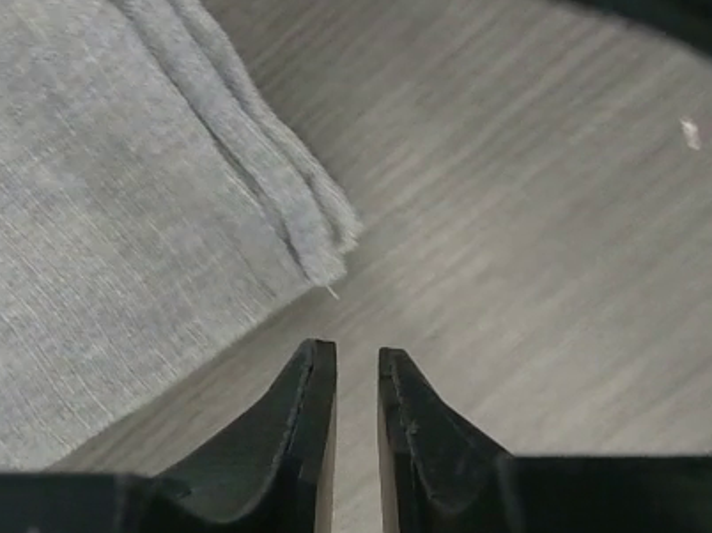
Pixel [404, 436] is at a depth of 92 millimetres.
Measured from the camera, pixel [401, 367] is 126 millimetres away.
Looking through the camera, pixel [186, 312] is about 177 millimetres away.
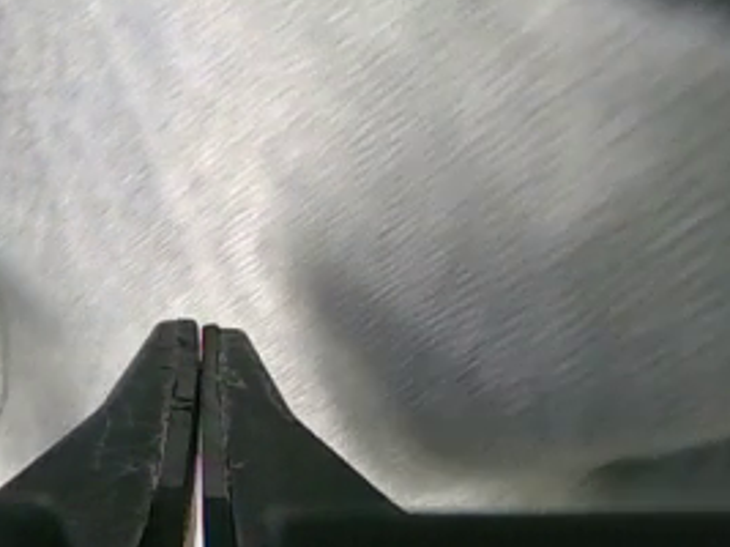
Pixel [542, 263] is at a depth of 122 millimetres.
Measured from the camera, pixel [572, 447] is 125 millimetres away.
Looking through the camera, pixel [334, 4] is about 139 millimetres away.
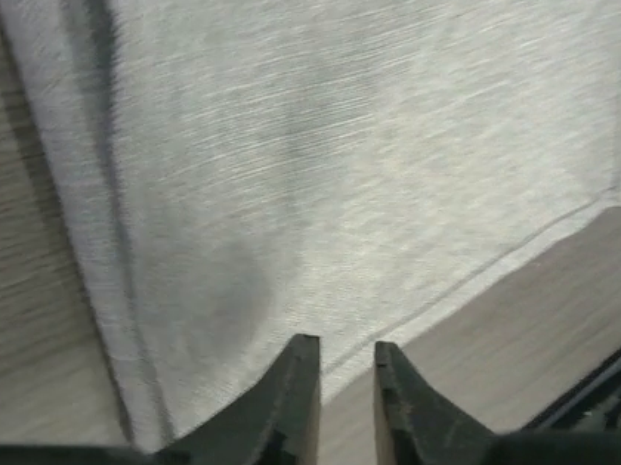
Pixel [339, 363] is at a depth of 203 millimetres.
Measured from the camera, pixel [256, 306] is 173 millimetres away.
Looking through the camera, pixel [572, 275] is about 296 millimetres away.
